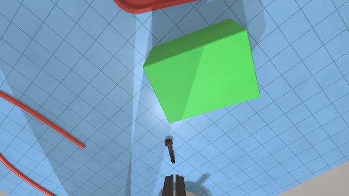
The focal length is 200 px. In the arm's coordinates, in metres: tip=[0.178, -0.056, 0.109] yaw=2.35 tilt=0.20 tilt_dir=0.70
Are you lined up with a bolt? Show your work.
Bolt: pixel (169, 144)
Going straight down, the gripper lands at: (178, 91)
Gap right in the picture: about -0.013 m
Gap up in the picture: about -0.113 m
Picture right, in the arm's axes = (cos(yaw), sin(yaw)) = (cos(2.35), sin(2.35)) = (-0.703, 0.711)
Picture up, in the arm's axes = (-sin(yaw), cos(yaw)) = (-0.711, -0.703)
Move = gap right * picture right + gap up * picture up = -0.013 * (-0.703, 0.711) + (-0.113) * (-0.711, -0.703) = (0.089, 0.070) m
Goal = tip + move = (0.178, -0.056) + (0.089, 0.070) = (0.267, 0.014) m
Length of the move = sqrt(0.089^2 + 0.070^2) = 0.113 m
Lined up (within 0.02 m)? 0.113 >= 0.02, so no
